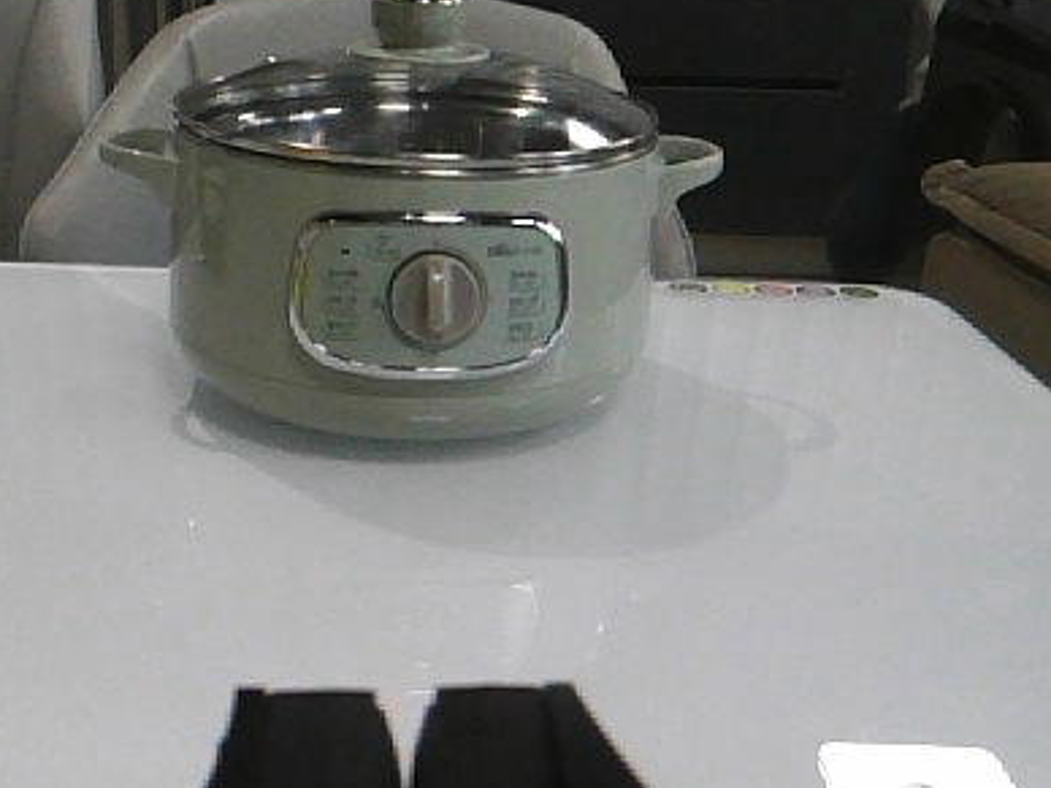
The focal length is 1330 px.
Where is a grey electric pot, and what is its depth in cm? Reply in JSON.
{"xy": [415, 215], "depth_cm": 56.3}
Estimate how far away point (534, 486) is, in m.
0.605
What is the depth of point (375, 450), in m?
0.636
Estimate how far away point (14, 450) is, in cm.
62.3
